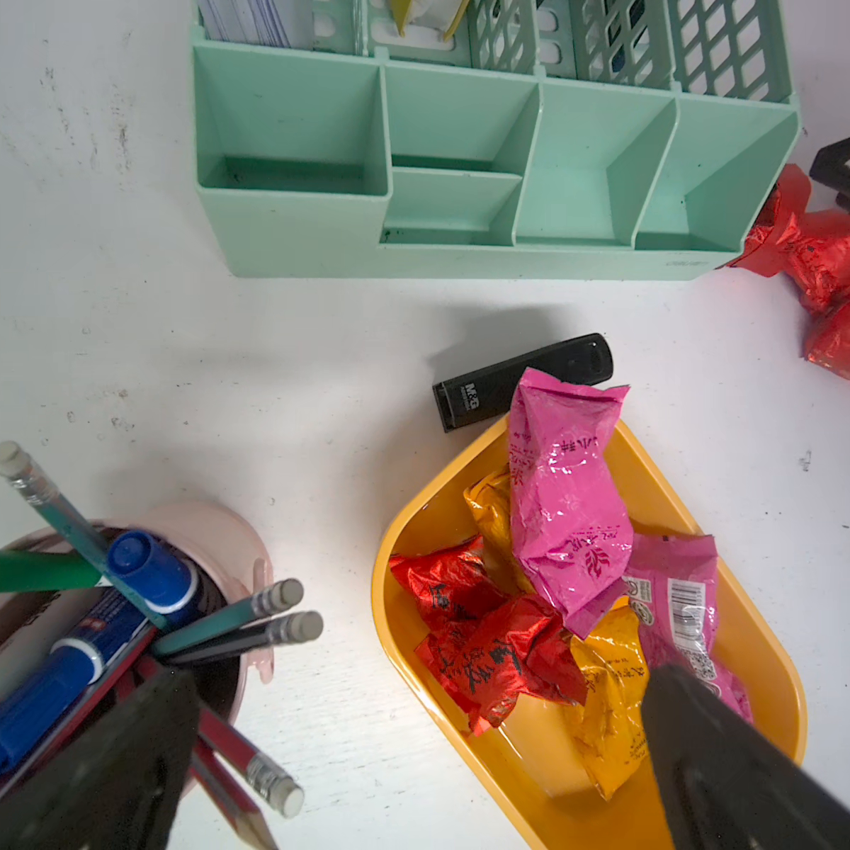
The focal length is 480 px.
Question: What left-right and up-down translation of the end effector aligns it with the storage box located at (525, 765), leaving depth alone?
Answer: Approximately 2.4 in right and 8.6 in down.

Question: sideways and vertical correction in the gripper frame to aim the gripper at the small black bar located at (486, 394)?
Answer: It's 1.4 in right and 1.0 in down.

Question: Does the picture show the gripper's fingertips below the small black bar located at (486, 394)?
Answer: Yes.

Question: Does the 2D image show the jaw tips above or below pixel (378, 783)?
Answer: The jaw tips appear above pixel (378, 783) in the 2D image.

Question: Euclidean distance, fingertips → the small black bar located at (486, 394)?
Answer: It's 7.6 in.

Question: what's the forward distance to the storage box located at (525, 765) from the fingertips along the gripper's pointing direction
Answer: About 4.2 in along the axis.

